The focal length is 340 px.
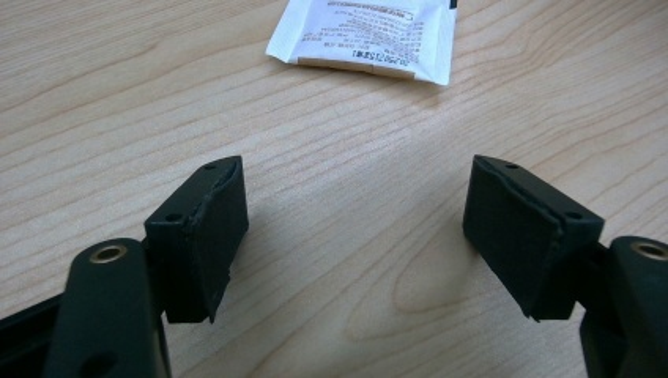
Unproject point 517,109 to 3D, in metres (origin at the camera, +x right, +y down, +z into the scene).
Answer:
(0.067, -0.029, 0.125)

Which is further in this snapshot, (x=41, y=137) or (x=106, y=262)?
(x=41, y=137)

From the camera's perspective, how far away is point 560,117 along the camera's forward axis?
0.405 ft

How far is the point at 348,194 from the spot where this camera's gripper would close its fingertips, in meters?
0.007

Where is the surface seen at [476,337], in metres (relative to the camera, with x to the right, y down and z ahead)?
(0.038, 0.040, 0.092)

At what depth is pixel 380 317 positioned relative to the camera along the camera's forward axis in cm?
9.4

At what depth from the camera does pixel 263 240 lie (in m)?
0.103

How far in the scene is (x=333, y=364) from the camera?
89mm

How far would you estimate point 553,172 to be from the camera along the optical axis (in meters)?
0.114

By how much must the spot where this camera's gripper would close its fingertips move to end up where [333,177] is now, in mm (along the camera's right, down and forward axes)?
(-5, 1, 4)

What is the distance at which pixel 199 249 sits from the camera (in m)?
0.067

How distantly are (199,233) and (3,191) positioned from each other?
3.51 inches

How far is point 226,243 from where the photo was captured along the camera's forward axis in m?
0.080

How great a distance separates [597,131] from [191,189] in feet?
0.444

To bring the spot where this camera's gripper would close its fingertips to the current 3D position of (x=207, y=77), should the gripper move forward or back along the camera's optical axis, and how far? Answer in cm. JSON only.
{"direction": "forward", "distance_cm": 2.2}

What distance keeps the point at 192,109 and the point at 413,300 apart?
98mm

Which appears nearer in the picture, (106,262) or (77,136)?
(106,262)

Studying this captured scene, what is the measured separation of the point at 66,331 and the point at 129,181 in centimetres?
7.1

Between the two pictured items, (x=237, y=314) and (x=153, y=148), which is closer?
(x=237, y=314)

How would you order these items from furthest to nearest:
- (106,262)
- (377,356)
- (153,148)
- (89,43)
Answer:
(89,43) → (153,148) → (377,356) → (106,262)

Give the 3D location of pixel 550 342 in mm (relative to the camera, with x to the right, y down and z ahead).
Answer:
(58, 41, 91)

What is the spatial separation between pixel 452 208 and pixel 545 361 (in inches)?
1.85

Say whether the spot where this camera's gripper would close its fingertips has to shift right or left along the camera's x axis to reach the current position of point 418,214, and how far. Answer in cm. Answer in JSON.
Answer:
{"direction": "right", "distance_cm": 2.2}

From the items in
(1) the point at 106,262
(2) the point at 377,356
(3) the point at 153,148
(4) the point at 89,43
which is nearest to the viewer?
(1) the point at 106,262

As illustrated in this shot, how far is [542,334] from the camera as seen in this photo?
92mm

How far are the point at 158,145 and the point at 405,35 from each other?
0.101 metres

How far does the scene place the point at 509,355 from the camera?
9.0cm
